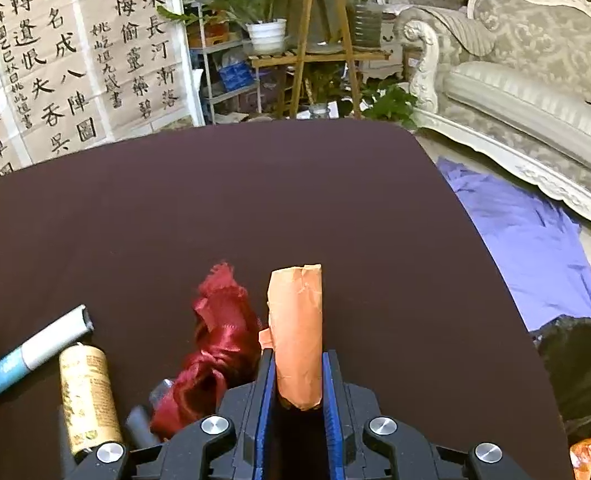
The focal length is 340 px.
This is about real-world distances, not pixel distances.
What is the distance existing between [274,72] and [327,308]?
1599 millimetres

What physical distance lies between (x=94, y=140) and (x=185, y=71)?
395 millimetres

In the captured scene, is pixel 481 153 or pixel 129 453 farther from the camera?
pixel 481 153

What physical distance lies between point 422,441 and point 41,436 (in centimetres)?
16.5

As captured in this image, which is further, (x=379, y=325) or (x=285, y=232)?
(x=285, y=232)

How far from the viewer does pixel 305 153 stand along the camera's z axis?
28.2cm

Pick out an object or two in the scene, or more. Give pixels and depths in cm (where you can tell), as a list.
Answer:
- blue cloth (522, 240): 107.0 cm
- red ribbon (217, 351): 11.0 cm
- white sofa (578, 113)
- yellow labelled bottle (86, 396): 10.7 cm
- folded orange paper (296, 329): 11.1 cm

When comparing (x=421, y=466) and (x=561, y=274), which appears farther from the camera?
(x=561, y=274)

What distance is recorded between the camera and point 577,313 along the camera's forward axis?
816 millimetres

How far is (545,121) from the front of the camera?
105.5cm

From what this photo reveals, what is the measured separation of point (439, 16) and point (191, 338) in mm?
1681

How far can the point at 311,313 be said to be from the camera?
115 mm

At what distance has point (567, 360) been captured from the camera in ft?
0.745

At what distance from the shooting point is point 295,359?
0.107m

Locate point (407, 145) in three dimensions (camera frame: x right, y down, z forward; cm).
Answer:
(10.1, -8.8, 29.3)

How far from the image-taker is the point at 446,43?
1.257 meters

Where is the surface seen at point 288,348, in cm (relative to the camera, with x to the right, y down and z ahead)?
(-0.2, 3.5, 10.8)

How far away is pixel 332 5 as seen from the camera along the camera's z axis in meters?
1.112
